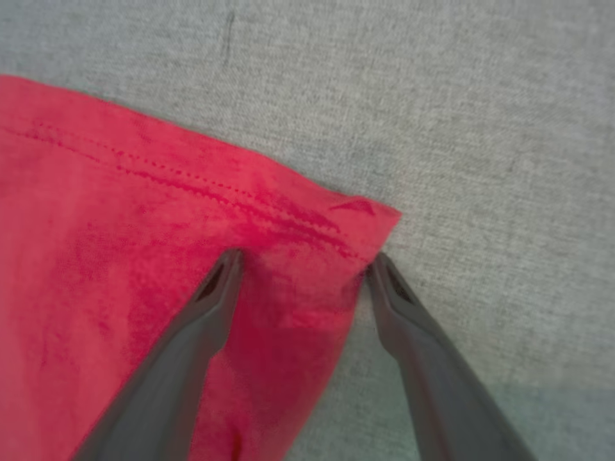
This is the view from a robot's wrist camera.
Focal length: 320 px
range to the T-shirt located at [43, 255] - 10.3 centimetres
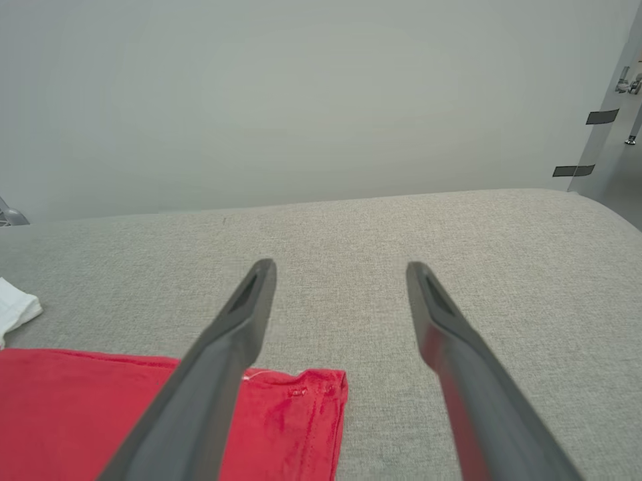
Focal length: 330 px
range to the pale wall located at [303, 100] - 51.1 centimetres
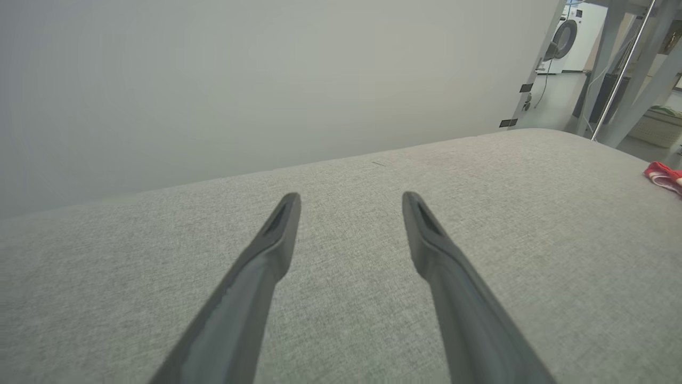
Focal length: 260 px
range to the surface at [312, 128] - 49.1 centimetres
